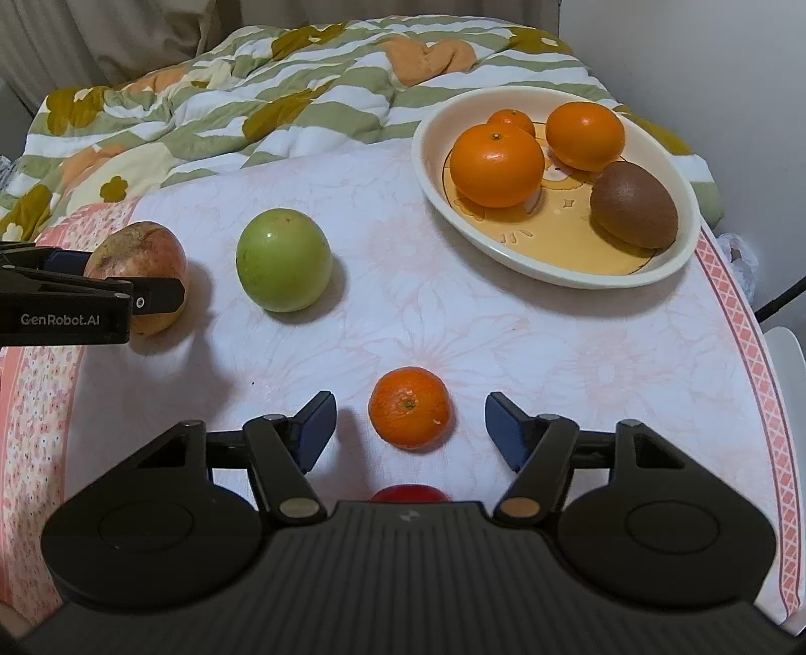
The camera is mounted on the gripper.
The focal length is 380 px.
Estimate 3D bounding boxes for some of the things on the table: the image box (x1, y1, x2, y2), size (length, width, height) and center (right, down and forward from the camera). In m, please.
- green apple: [236, 209, 332, 312]; [0.048, 0.040, 0.049]; [-0.061, -0.030, 0.191] m

